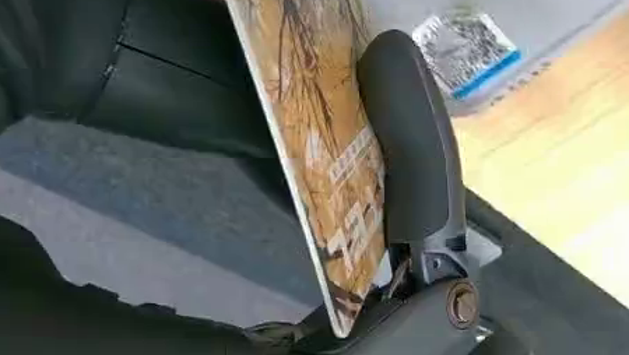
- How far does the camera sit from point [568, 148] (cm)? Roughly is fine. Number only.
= 21
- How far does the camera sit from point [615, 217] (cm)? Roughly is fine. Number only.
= 24
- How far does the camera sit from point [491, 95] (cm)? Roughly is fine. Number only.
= 16
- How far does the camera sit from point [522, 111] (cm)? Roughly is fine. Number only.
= 20
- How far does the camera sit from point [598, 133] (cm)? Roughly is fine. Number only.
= 21
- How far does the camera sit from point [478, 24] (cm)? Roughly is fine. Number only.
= 15
